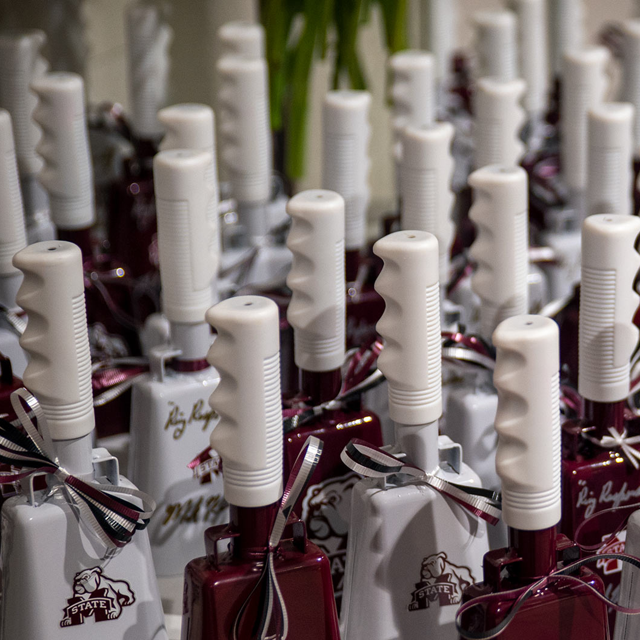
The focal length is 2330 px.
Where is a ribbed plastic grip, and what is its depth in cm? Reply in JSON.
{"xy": [248, 399], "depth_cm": 126.7}
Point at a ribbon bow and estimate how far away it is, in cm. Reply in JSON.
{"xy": [268, 574], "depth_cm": 129.9}
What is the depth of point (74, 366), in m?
1.331
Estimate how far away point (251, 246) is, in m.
1.842
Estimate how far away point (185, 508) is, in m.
1.556
